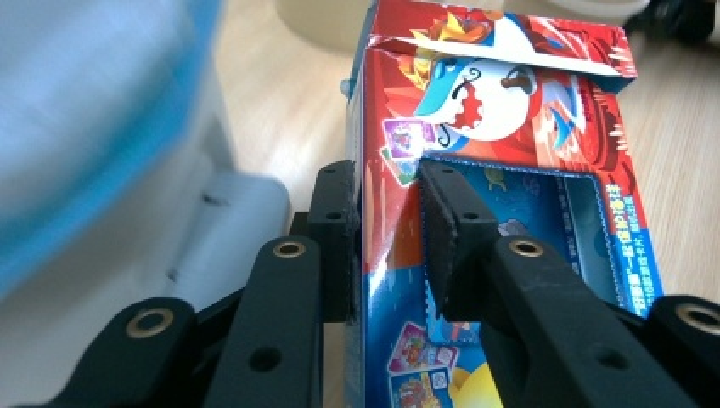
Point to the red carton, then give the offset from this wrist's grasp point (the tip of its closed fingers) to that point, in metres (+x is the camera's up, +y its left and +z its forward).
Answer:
(511, 128), offset (0.016, -0.037, -0.007)

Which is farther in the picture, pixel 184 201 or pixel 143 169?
pixel 184 201

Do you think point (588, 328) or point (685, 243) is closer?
point (588, 328)

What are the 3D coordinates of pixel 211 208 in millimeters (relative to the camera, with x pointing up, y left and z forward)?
(-2, 67, 165)

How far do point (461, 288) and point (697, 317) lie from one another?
39 millimetres

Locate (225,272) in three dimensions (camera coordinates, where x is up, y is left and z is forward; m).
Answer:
(-0.028, 0.056, 0.153)

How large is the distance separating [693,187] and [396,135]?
9.93 inches

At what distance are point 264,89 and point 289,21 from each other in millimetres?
67

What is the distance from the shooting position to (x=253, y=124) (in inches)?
9.16

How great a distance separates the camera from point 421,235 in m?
0.091

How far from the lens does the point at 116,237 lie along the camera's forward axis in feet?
0.309

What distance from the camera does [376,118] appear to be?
9.2 centimetres

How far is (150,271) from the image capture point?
12.2cm

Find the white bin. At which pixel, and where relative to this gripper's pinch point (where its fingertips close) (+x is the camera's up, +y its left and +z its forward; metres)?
(92, 128), offset (0.007, 0.044, -0.054)

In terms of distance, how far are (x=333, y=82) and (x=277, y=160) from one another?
76 mm

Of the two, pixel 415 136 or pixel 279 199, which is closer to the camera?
pixel 415 136

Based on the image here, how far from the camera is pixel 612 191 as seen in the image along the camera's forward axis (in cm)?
10.6

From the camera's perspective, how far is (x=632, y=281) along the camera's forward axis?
0.330 ft

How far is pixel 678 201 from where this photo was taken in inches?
9.05
